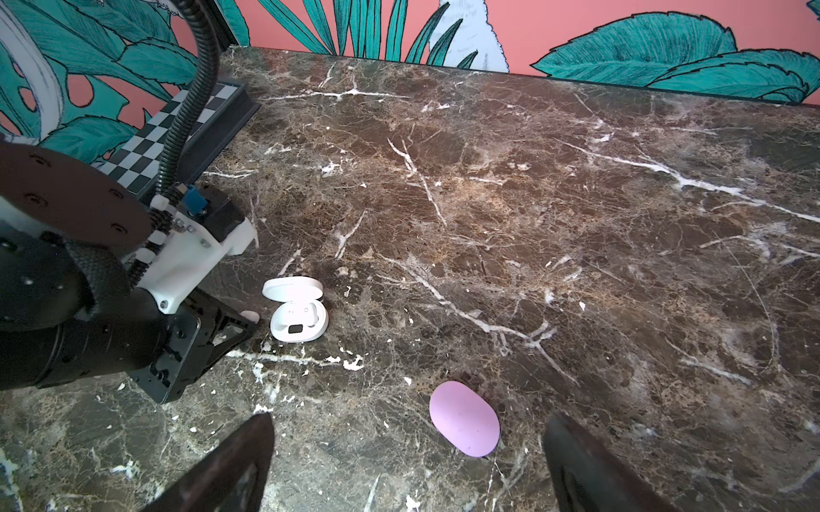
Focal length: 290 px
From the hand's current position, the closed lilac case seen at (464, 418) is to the right.
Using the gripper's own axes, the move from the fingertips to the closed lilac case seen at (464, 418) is 48 mm right, 120 mm down and 92 mm forward.
